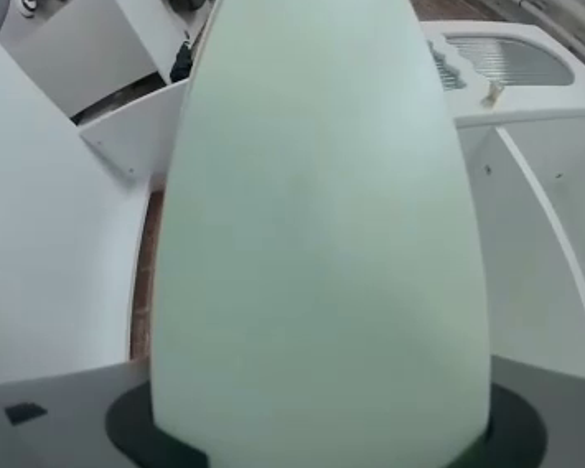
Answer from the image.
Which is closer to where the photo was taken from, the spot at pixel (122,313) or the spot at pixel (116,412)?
spot at pixel (116,412)
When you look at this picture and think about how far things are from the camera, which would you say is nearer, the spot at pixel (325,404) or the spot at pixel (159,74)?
spot at pixel (325,404)
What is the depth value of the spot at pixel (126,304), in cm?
56.9
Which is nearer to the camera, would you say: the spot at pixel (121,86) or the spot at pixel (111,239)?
spot at pixel (111,239)
